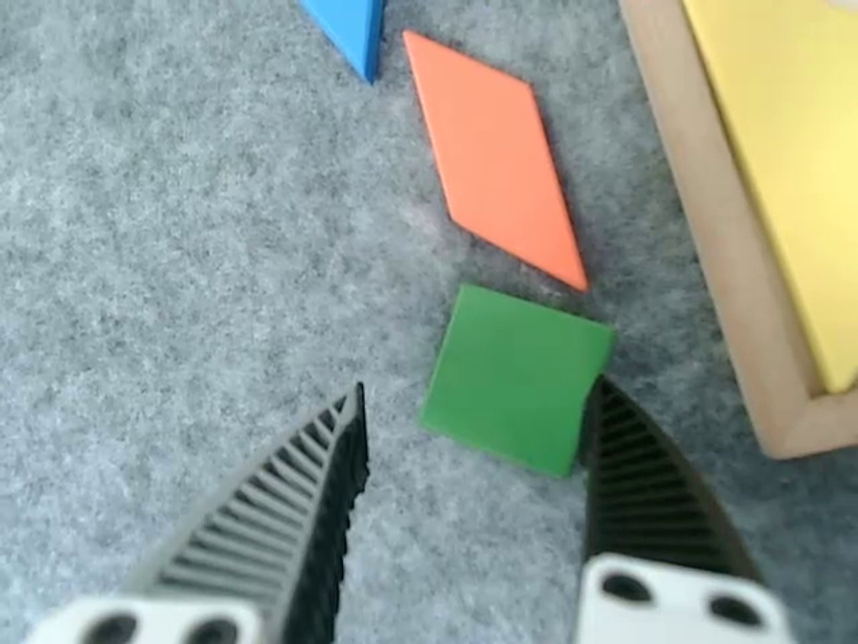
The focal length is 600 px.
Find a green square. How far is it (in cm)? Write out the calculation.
Pixel: (516, 379)
Edges: (496, 455), (542, 306)
Span in pixels = √((542 − 496)² + (455 − 306)²) = 156 px
Actual span ≈ 3.5 cm
Depth = focal length × actual span / span in pixels = 600 × 3.5 / 156 = 13.5 cm
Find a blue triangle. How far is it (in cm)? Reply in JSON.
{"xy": [346, 26], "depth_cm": 15.0}
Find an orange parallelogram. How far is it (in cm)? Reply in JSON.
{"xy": [498, 157], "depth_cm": 13.8}
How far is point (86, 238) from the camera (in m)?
0.177
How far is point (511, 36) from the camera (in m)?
0.147
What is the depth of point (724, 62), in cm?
12.7
